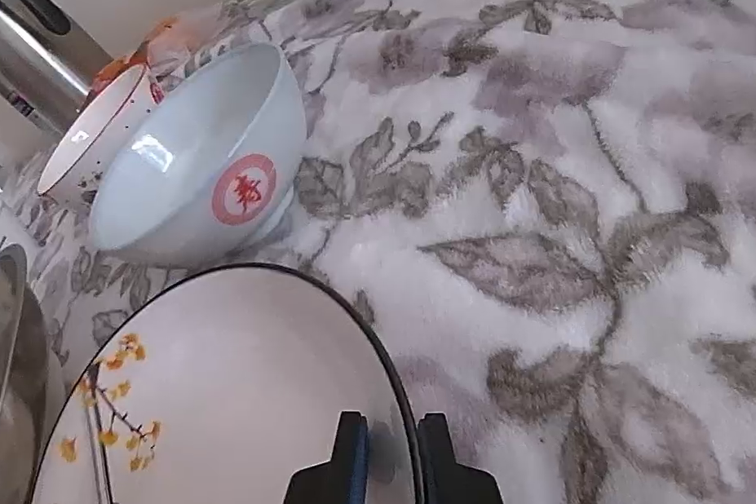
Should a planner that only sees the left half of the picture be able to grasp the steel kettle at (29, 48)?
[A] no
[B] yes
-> [B]
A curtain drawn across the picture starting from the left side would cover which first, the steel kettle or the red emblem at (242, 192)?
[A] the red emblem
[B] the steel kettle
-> [B]
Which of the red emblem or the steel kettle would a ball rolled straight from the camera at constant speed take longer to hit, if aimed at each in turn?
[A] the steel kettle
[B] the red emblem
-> [A]
